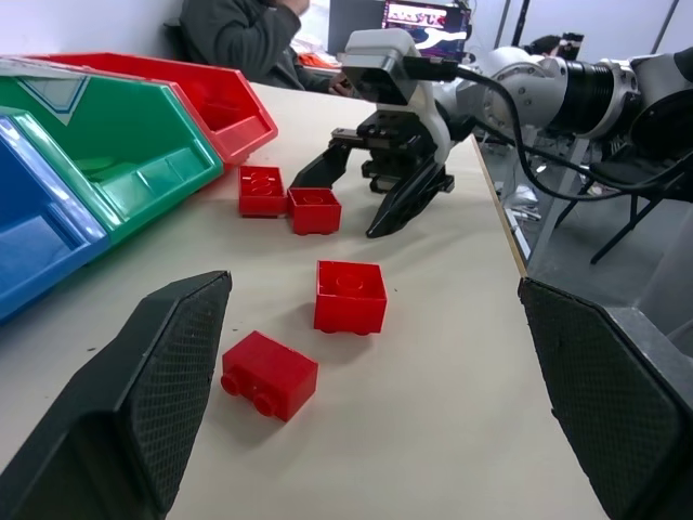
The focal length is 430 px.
In the OpenGL convention, where the camera looks down the negative z axis, which object has a z value nearer to zero, the red block @ (265, 373) or the square block @ (314, 206)?
(A) the red block
(B) the square block
=> A
With view-space z negative in front of the camera, would the red block @ (265, 373) or the square block @ (314, 206) have a z of greater magnitude? Select the square block @ (314, 206) or the red block @ (265, 373).
(A) the square block
(B) the red block
=> A
If the camera turned toward the green bin @ (133, 184) and badly overshot, from which edge of the view would the green bin @ (133, 184) leave, right or left?
(A) left
(B) right
=> B
If the image is revealed gradually from the bottom up, which of the square block @ (314, 206) or the red block @ (265, 373) appears first?
(A) the red block
(B) the square block
=> A
